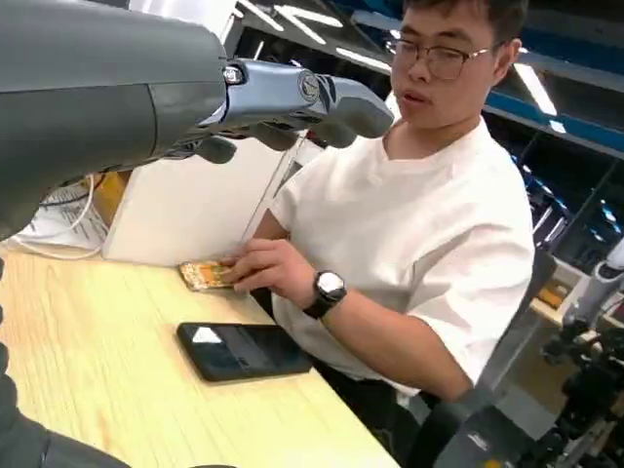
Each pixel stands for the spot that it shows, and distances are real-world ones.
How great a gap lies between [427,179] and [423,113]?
0.097 meters

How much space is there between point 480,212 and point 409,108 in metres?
0.181

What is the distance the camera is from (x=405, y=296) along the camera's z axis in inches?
25.19

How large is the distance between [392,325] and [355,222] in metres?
0.187

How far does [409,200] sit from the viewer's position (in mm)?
642

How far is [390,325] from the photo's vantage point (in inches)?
21.96

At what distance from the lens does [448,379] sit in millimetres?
563

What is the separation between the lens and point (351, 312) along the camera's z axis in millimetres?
558

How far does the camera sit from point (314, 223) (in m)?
0.723

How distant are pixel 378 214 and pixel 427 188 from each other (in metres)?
0.082

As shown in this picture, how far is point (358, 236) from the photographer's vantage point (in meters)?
0.672

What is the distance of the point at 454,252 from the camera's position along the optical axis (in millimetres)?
604

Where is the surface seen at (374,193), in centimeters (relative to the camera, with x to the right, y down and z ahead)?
(9.8, -6.4, 67.1)

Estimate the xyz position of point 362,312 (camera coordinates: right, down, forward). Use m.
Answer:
(0.066, 0.104, 0.559)

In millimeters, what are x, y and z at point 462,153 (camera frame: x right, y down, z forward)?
(223, -120, 634)

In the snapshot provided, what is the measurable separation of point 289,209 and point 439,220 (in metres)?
0.279

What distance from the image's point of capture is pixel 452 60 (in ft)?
1.865
